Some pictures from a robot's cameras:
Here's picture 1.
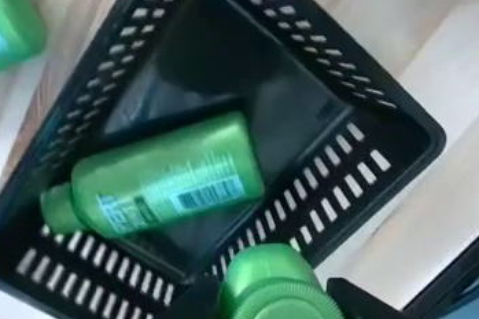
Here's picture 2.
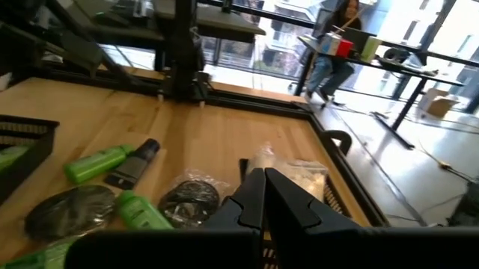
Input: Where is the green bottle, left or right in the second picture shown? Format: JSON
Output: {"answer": "left"}
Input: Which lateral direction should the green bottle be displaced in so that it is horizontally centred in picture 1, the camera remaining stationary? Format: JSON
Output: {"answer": "right"}
